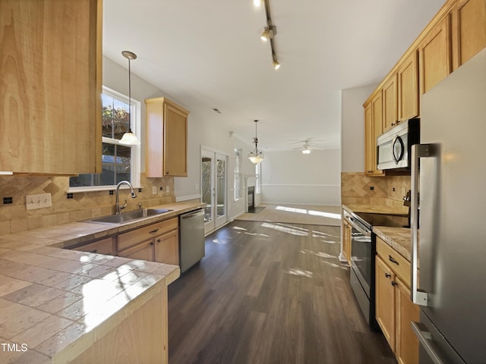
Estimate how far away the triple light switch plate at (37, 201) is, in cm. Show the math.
Endpoints: (25, 203), (51, 200)
True span ≈ 22.4 cm
Span in the image = √((51 - 25)² + (203 - 200)²) = 26 px
Focal length ≈ 210 px
Distance = focal length · true span / span in the image = 210 · 22.4 / 26 = 180.9 cm
